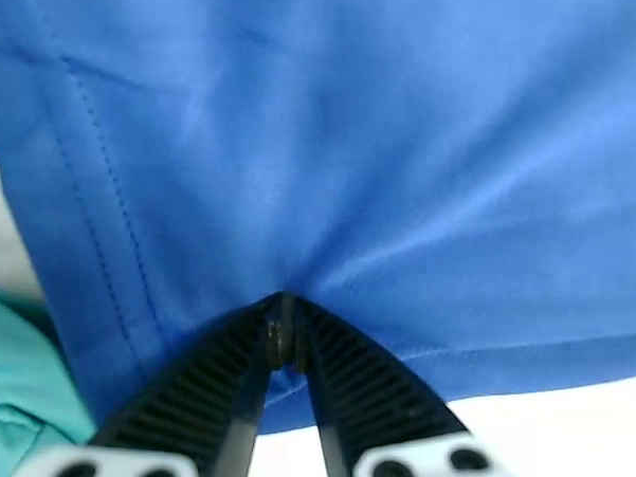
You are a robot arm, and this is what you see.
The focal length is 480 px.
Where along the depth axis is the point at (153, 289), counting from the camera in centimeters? About 11.7 centimetres
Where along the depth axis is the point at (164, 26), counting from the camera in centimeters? About 9.3 centimetres
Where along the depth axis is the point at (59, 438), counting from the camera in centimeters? About 12.5 centimetres
